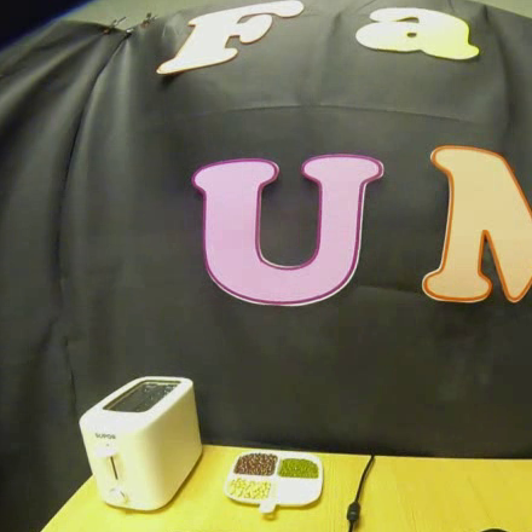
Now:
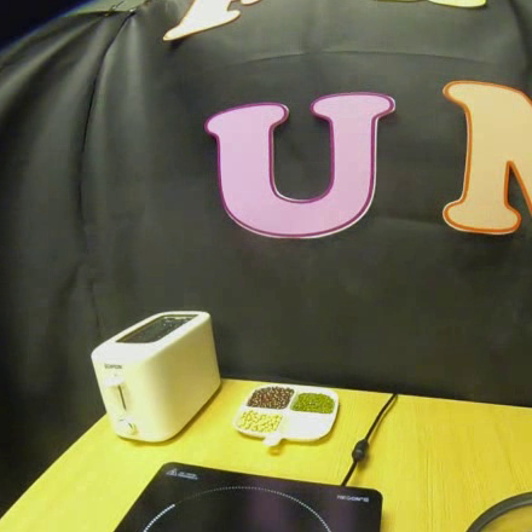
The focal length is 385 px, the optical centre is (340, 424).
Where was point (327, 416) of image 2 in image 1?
[314, 481]
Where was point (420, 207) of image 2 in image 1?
[399, 275]
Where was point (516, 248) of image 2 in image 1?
[486, 313]
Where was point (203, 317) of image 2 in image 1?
[186, 384]
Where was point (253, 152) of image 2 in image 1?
[240, 213]
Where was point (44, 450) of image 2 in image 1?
[18, 512]
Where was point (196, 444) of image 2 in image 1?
[190, 512]
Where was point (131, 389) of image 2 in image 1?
[123, 460]
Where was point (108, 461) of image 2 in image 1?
[101, 529]
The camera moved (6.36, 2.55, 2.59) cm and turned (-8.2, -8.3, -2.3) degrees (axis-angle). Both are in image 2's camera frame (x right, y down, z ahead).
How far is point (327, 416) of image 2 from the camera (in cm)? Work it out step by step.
In image 1: (314, 481)
Lens distortion: too large to triangulate
Depth ≈ 57.2 cm
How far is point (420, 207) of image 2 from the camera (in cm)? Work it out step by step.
In image 1: (399, 275)
Lens distortion: too large to triangulate
Depth ≈ 46.1 cm
